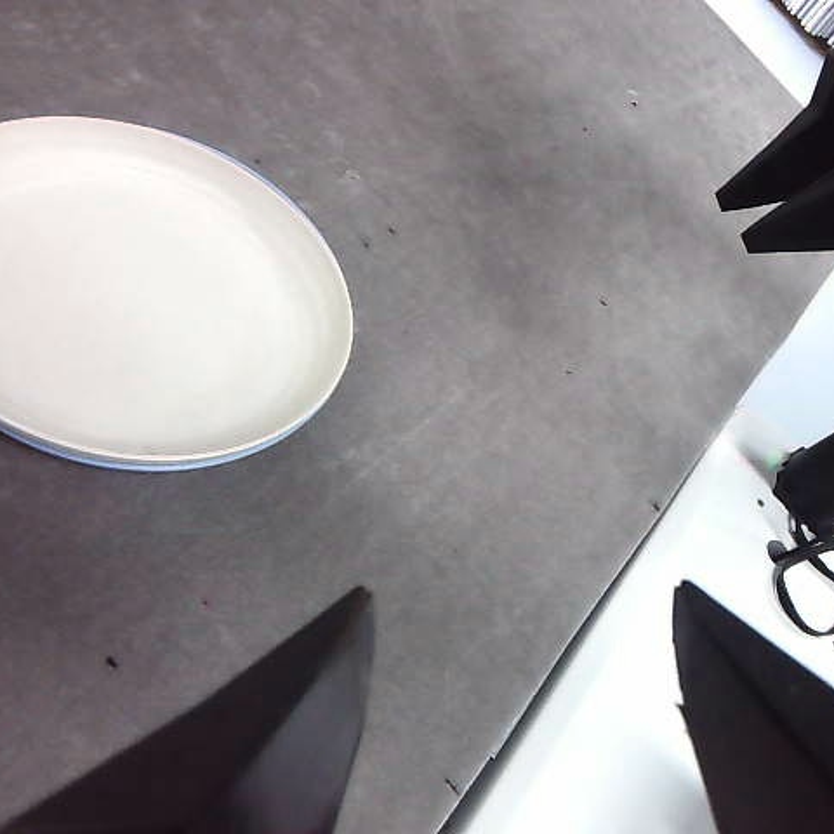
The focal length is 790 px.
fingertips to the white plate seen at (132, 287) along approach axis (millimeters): 293
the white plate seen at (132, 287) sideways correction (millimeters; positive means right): -199
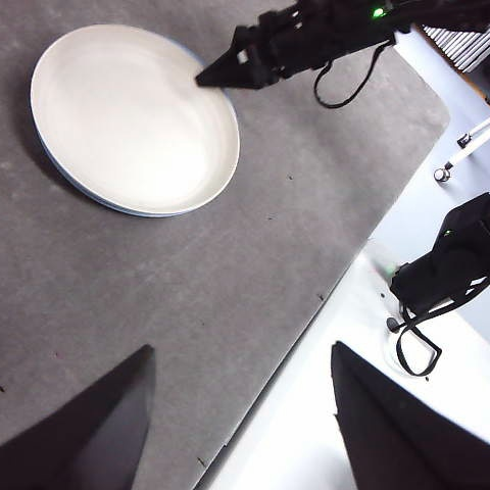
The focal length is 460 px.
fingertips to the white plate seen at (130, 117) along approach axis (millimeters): 406
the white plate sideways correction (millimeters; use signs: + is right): -123
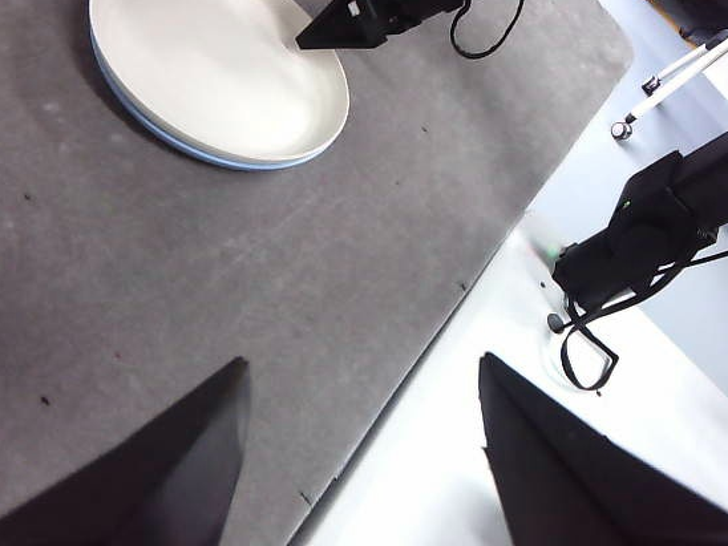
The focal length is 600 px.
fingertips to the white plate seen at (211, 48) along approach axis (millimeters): 402
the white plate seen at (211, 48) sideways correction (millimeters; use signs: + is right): -125
